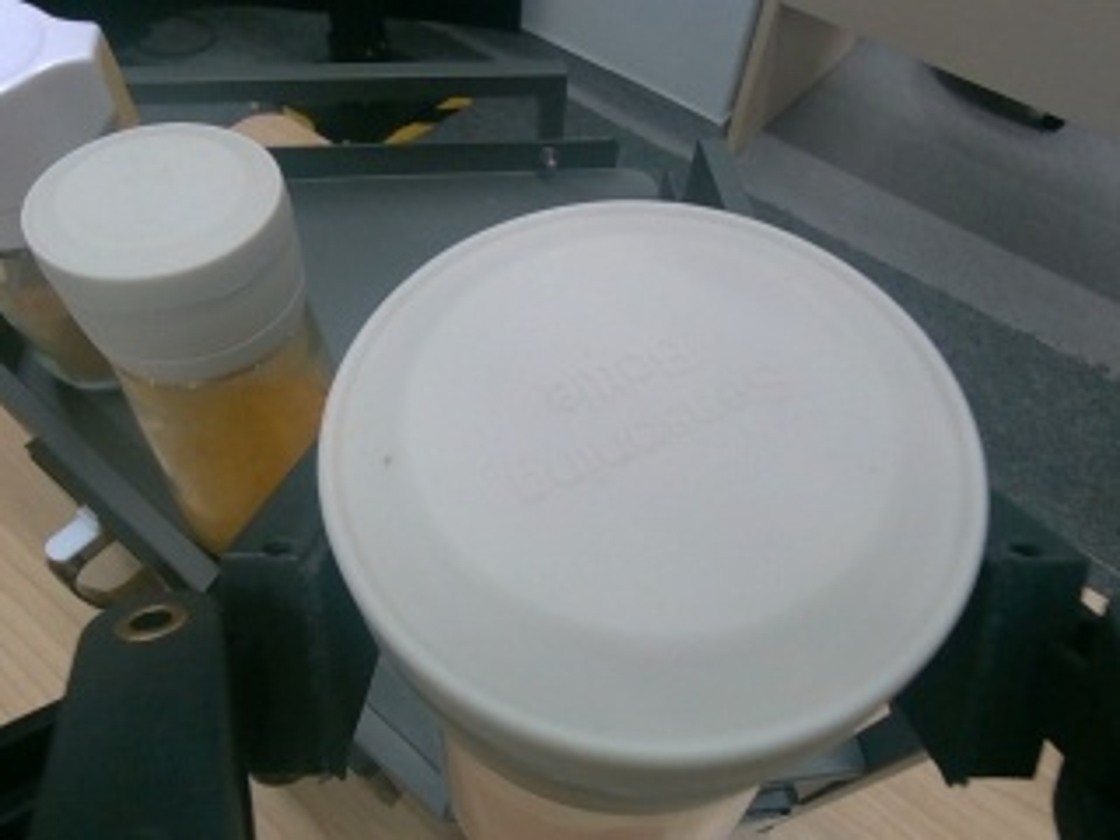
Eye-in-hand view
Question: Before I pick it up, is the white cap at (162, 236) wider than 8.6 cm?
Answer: No

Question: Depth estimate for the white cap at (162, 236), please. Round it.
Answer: 16 cm

